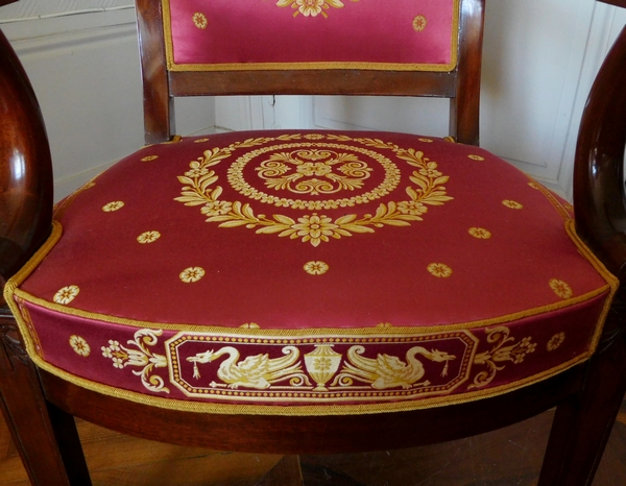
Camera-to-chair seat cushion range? 823 millimetres
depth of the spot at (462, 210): 929 millimetres
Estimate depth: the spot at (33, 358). 855 millimetres
